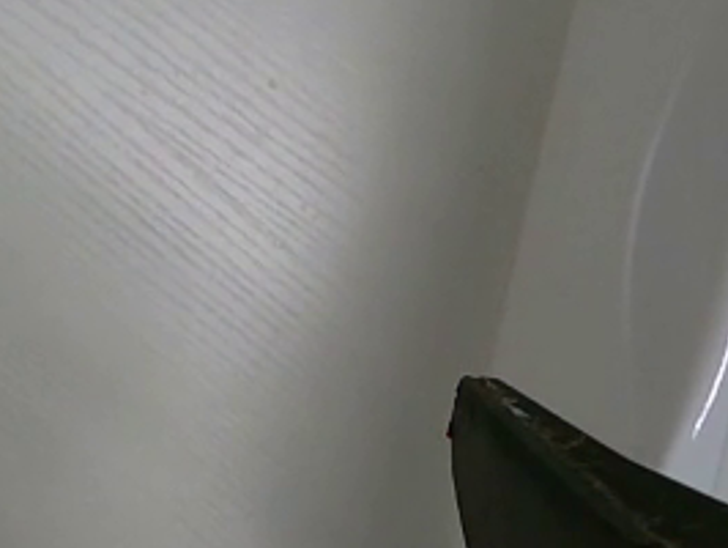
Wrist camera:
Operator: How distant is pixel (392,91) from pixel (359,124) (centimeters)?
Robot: 1.6
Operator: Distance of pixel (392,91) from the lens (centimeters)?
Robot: 36.6
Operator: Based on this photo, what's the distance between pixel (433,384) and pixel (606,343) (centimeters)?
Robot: 10.9
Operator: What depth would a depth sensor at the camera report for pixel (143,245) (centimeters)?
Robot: 33.9
